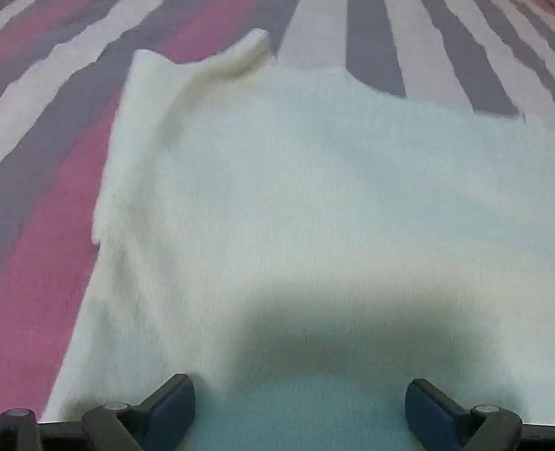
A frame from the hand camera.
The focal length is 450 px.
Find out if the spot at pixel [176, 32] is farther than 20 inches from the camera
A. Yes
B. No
B
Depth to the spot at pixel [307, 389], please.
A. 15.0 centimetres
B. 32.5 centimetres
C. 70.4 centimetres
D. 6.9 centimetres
A
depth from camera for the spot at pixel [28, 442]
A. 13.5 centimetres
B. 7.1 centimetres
B
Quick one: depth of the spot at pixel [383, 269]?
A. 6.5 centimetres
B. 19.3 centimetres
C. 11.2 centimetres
B
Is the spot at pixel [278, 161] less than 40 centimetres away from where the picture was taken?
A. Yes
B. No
A
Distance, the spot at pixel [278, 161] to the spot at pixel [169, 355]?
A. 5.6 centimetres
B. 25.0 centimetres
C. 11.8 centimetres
C
